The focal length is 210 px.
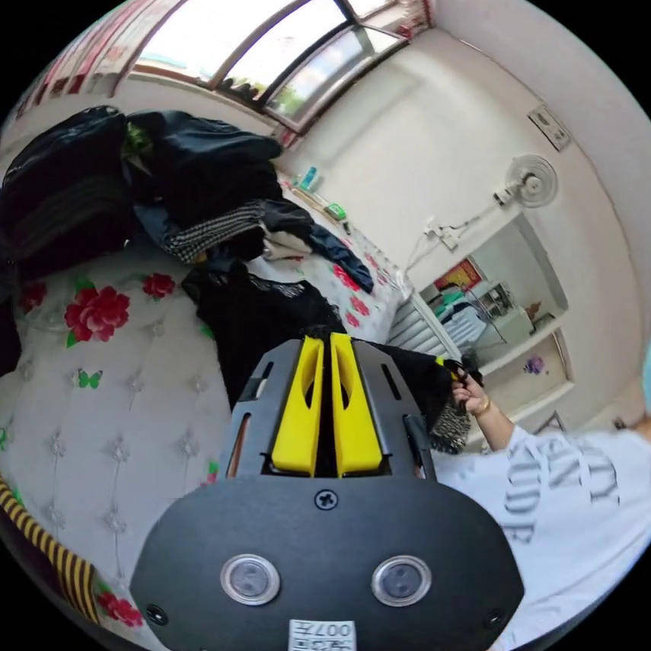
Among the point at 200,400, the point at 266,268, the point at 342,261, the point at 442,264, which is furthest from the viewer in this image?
the point at 442,264

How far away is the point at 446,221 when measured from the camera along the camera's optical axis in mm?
1824

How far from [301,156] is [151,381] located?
2.614m

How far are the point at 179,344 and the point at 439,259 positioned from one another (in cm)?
233.3

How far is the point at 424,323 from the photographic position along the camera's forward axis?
7.482ft

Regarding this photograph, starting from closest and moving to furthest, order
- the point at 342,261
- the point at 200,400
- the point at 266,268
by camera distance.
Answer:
the point at 200,400
the point at 266,268
the point at 342,261

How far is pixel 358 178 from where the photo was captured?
1.946 metres

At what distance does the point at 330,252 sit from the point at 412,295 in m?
1.205

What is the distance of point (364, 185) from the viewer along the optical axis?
6.431 feet

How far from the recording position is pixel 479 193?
1.562 meters

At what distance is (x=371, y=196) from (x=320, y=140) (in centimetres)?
87.9

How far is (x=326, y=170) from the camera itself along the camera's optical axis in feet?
6.591

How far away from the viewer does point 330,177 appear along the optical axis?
6.670ft

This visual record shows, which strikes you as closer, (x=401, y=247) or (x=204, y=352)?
(x=204, y=352)

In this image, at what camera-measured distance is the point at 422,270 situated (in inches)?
84.29

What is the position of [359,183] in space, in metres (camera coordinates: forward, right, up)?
(1.969, 0.352, 1.496)

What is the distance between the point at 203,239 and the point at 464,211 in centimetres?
229.1

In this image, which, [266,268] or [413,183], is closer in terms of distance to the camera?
[266,268]

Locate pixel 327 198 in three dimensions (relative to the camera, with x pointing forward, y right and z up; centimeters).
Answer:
(215.0, 2.0, 141.1)

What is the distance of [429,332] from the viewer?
2.304 metres

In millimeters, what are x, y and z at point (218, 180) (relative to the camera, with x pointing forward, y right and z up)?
(387, -241, 328)

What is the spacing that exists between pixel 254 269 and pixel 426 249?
1901mm

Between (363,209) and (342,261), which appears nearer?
(342,261)
